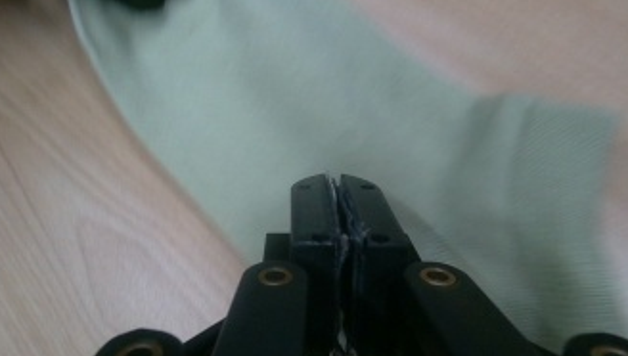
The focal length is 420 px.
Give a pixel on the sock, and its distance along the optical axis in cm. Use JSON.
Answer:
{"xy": [316, 87], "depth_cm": 13.7}

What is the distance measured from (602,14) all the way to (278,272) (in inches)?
5.26

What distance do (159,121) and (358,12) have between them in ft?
0.25

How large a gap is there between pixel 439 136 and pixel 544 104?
32mm

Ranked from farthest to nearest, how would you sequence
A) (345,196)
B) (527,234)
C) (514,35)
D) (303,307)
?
(514,35), (527,234), (345,196), (303,307)

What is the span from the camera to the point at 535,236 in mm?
115

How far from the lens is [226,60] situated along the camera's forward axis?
0.472 feet

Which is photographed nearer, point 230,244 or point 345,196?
point 345,196

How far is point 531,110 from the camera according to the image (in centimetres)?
12.7

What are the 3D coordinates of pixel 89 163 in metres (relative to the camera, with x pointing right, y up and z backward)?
(-0.076, 0.005, -0.136)

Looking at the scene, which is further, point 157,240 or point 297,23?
point 297,23

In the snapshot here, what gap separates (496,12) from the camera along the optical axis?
139 mm

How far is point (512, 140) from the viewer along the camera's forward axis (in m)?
0.12

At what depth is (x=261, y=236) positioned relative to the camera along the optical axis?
0.12 meters

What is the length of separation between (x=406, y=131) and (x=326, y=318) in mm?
72

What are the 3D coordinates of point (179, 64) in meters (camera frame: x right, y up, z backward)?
(-0.048, 0.040, -0.145)

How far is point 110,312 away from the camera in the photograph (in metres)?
0.12

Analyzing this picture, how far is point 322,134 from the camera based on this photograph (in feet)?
0.43
